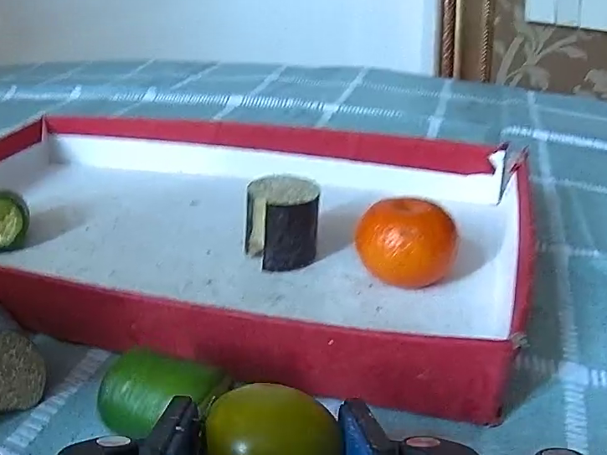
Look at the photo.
Question: If the image is turned a quarter turn clockwise, does the small orange at (x=405, y=239) end up higher or lower than the cut green fruit at (x=1, y=220)?
Answer: lower

Question: A point further along the ray from the cut green fruit at (x=1, y=220) past the small orange at (x=405, y=239) lies on which side of the small orange at (x=405, y=239), left or right?
Answer: right

Question: To lose sight of the shallow red cardboard tray at (x=433, y=375) as quickly as possible by panning, which way should the camera go, right or left?
Answer: left

Question: Which side edge of the image is the shallow red cardboard tray at (x=433, y=375) not close to, left or right?
Answer: left

